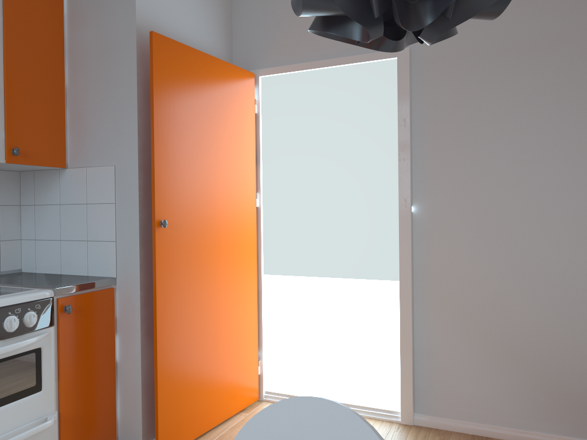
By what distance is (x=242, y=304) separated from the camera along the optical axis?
9.81ft

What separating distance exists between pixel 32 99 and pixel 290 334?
7.51m

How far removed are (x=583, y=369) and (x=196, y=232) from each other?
2.01m

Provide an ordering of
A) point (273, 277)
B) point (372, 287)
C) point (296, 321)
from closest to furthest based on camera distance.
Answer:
1. point (296, 321)
2. point (372, 287)
3. point (273, 277)

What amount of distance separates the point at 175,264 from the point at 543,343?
1866 mm

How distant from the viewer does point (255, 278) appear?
10.2 ft

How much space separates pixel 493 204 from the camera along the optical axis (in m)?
2.61

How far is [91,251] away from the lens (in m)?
2.55

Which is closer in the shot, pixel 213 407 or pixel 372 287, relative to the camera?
pixel 213 407

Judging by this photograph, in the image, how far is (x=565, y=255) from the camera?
2.48 m

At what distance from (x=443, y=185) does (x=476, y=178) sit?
0.17 meters

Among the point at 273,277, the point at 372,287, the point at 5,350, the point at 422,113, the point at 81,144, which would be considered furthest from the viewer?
the point at 273,277

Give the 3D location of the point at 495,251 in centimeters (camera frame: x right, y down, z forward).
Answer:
(112, 19, 261)

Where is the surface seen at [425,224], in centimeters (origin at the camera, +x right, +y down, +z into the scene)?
(80, 6, 276)

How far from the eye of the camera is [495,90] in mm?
2600

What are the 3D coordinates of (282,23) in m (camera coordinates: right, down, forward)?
(0.02, -1.16, 3.10)

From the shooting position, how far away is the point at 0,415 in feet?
6.32

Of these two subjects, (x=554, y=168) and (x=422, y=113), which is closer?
(x=554, y=168)

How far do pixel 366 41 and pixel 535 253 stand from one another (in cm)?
252

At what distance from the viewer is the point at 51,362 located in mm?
2143

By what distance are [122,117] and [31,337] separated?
1.08m

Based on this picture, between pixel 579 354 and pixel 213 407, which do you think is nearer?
pixel 579 354

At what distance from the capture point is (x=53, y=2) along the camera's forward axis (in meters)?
2.54
